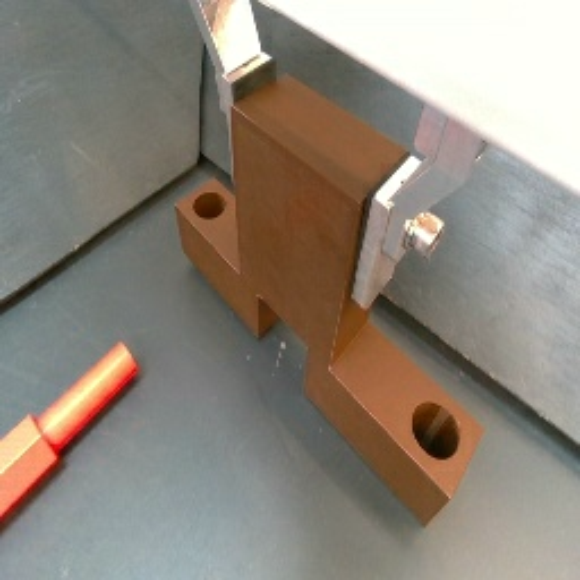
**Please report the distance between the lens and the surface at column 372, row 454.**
about 0.165m

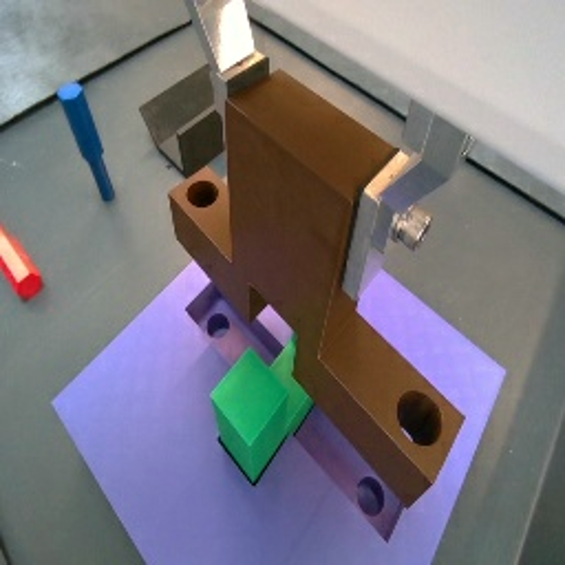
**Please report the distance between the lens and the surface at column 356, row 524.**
about 0.205m

